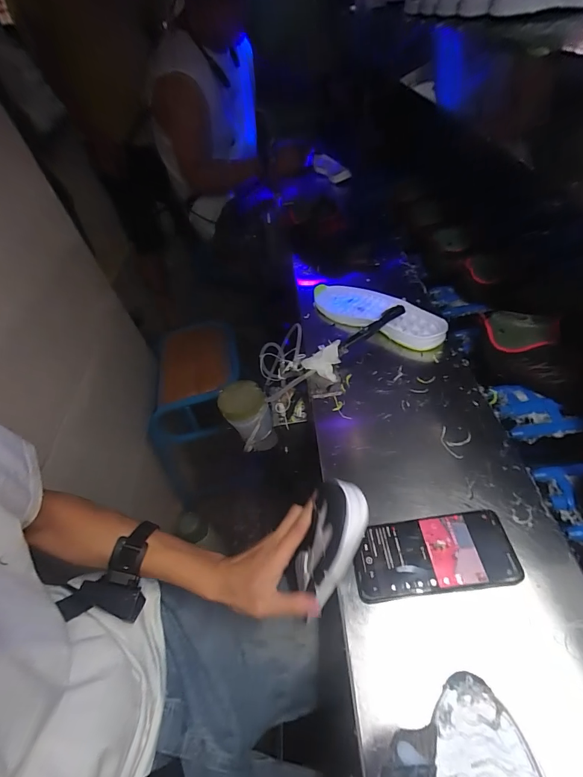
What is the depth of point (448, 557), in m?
0.373
